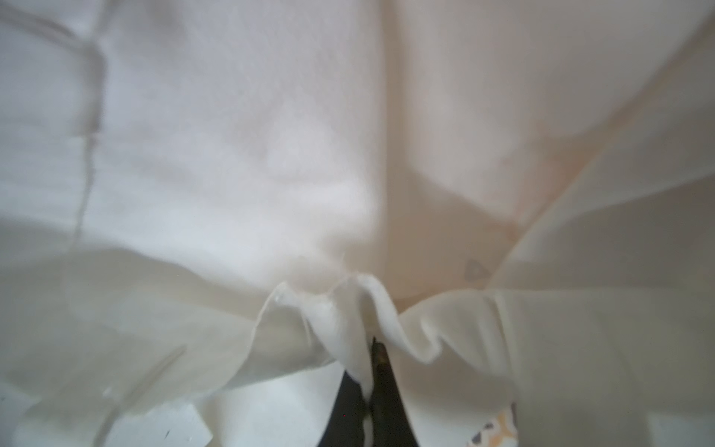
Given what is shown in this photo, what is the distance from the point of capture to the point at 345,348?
0.084 m
